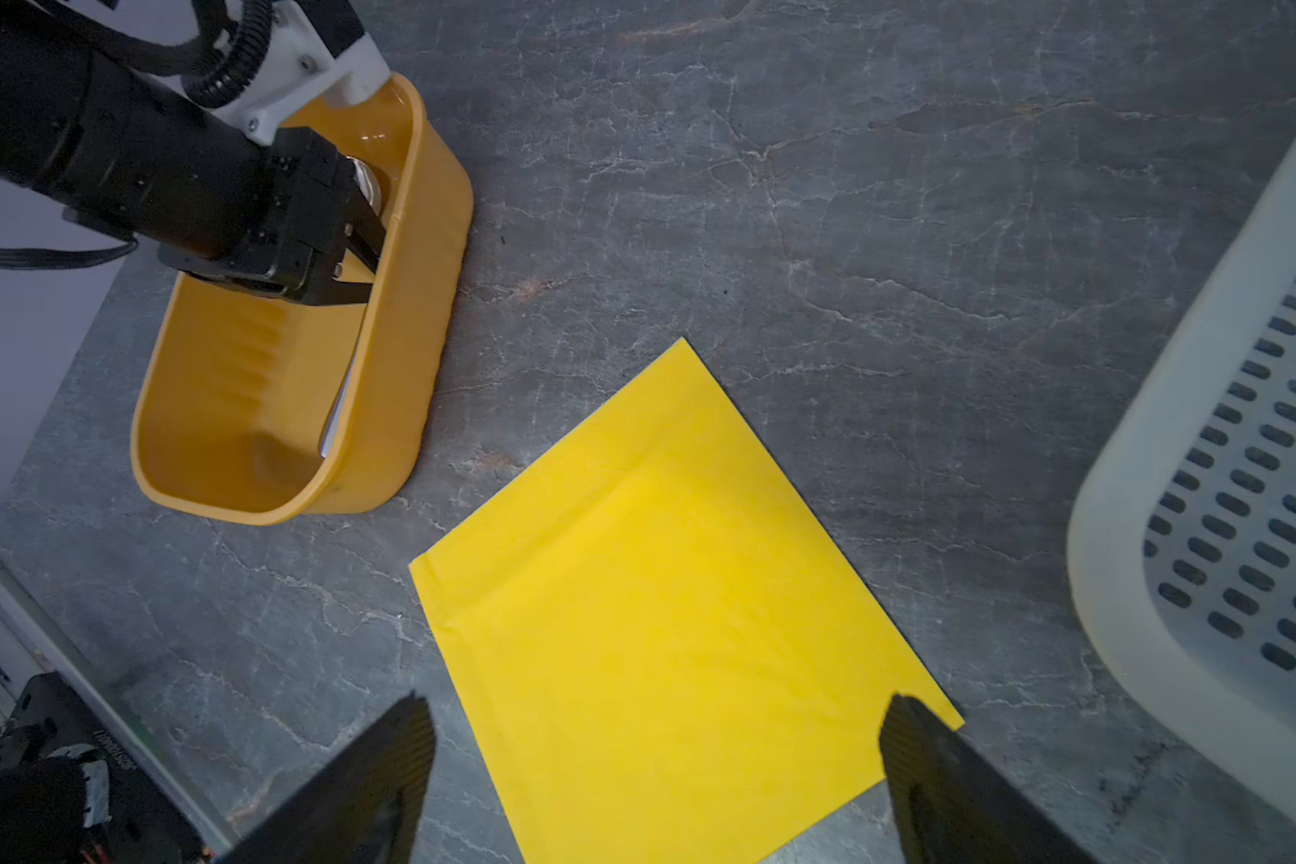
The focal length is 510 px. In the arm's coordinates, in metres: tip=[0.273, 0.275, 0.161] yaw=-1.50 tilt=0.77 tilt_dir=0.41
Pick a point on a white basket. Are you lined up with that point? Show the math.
White basket: pixel (1217, 579)
Going straight down, the gripper lands at: (750, 636)
Offset right in the image ≈ 0.169 m
Offset up in the image ≈ 0.022 m
Image right, in the arm's axes = (cos(yaw), sin(yaw)) = (cos(-1.50), sin(-1.50)) = (0.071, -0.997)
Image up, in the arm's axes = (-sin(yaw), cos(yaw)) = (0.997, 0.071)
Move = offset right × image right + offset up × image up = 0.169 × (0.071, -0.997) + 0.022 × (0.997, 0.071) = (0.034, -0.167) m
New position = tip + move = (0.273, 0.275) + (0.034, -0.167) = (0.307, 0.108) m
Length of the move = √(0.034² + (-0.167)²) = 0.170 m
Lined up (within 0.02 m)? 0.170 ≥ 0.02, so no
